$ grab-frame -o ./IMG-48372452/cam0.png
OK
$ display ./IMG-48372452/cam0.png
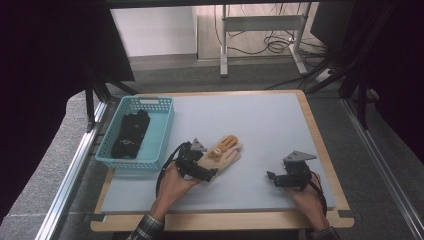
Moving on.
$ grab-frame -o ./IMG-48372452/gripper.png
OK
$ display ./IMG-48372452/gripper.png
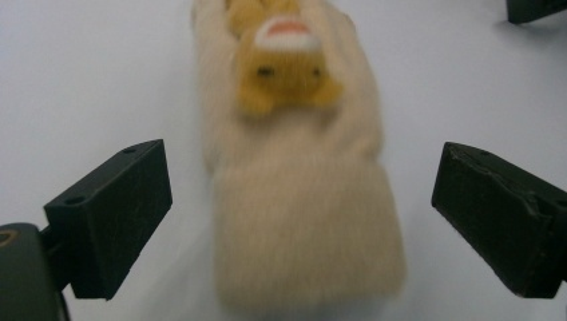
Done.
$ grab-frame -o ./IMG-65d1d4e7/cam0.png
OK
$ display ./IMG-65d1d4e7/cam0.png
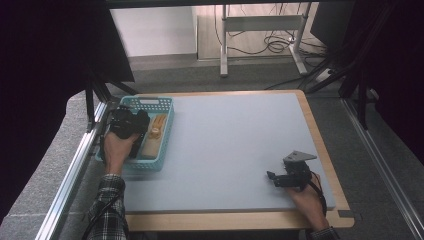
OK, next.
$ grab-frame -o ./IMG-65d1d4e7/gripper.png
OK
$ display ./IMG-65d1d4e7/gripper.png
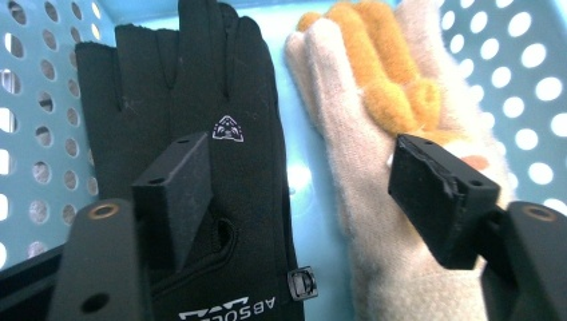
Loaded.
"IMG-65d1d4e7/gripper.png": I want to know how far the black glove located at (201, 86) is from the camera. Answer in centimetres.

14.4

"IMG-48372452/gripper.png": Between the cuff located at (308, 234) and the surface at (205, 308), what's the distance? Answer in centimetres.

6.2

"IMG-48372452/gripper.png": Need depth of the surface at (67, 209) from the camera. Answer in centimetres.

6.1

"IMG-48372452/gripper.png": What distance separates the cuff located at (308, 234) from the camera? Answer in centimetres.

10.5

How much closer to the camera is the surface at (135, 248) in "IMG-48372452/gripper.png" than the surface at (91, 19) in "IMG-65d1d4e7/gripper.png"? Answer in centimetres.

9.0

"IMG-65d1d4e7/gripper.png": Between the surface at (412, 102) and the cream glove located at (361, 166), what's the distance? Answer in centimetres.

3.8

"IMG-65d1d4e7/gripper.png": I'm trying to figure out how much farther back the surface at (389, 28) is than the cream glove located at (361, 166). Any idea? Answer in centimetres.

3.0

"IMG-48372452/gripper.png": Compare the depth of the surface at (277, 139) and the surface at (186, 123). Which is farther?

surface at (186, 123)

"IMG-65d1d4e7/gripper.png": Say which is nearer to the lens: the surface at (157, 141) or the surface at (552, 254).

surface at (552, 254)

